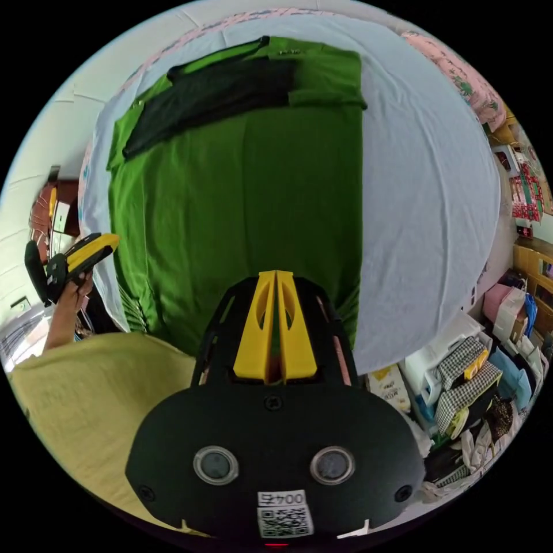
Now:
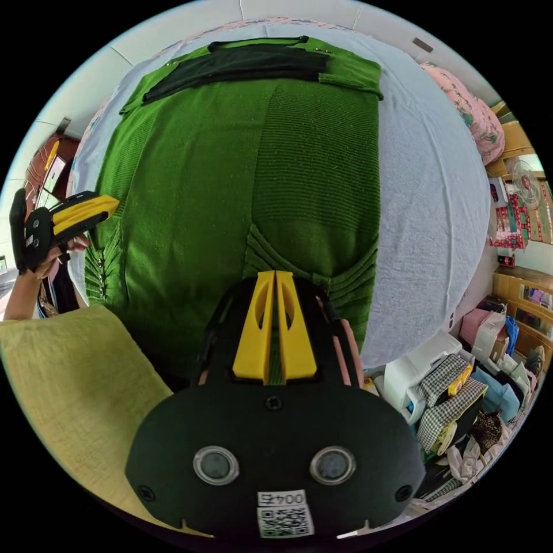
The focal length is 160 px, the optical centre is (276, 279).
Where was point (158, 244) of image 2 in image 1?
[184, 298]
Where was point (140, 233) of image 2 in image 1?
[167, 289]
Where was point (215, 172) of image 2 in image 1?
[213, 241]
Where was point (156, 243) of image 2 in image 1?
[183, 298]
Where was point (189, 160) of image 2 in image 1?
[187, 229]
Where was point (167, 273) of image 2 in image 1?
[197, 318]
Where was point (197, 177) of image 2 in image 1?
[199, 245]
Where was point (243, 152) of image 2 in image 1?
[231, 219]
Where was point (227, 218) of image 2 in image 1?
[232, 280]
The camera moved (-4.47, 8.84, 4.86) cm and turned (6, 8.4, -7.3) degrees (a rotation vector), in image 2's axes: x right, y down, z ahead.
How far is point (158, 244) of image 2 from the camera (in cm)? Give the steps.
In image 1: (184, 298)
Lens distortion: too large to triangulate
Estimated depth ≈ 18.9 cm
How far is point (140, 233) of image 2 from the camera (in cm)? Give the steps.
In image 1: (167, 289)
Lens distortion: too large to triangulate
Estimated depth ≈ 18.7 cm
